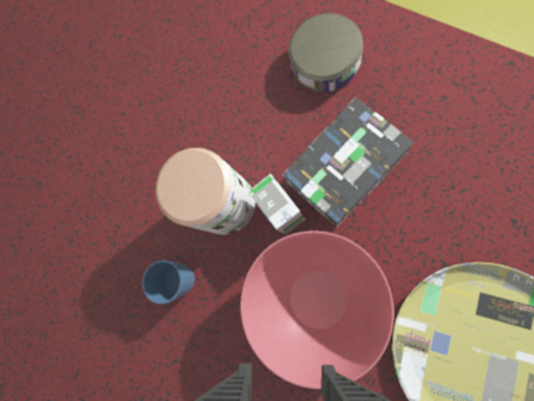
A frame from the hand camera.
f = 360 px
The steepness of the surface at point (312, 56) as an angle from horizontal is 0°.
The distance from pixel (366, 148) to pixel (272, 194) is 11.0 cm.
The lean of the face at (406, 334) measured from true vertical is 74°.
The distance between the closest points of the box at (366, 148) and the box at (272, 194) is 1.0 cm.
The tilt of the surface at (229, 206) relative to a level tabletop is 89°.
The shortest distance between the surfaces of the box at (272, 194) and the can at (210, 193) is 0.7 cm.
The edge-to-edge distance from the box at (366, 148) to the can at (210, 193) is 4.2 cm.
